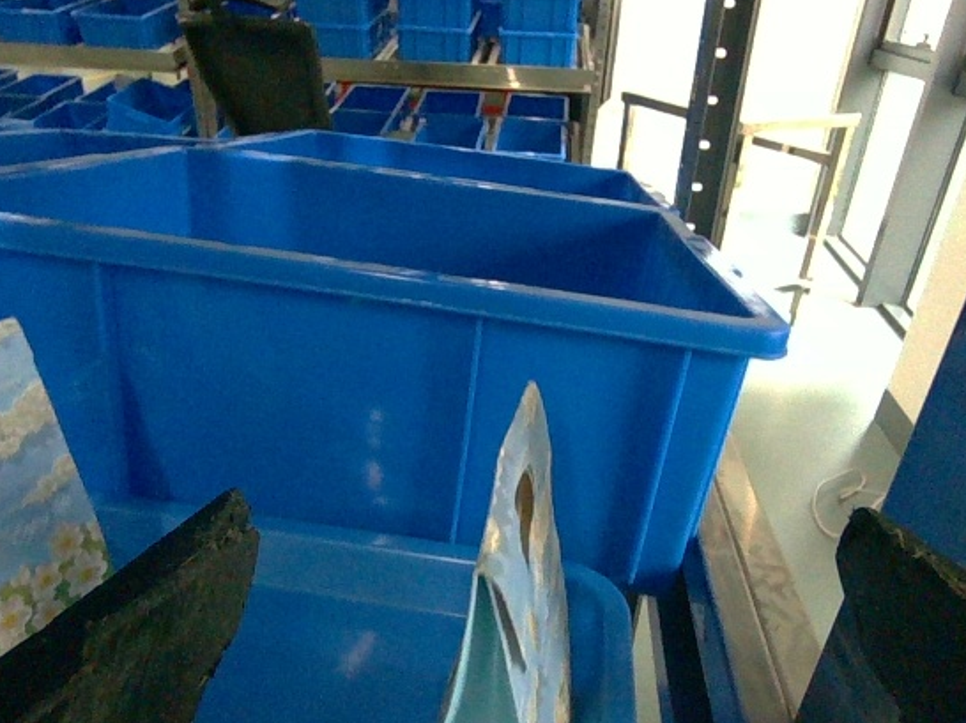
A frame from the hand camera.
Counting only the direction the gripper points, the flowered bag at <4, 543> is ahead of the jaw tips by 5.1 in.
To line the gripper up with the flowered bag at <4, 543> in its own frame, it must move 5.5 in down.
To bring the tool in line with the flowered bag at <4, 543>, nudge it left.
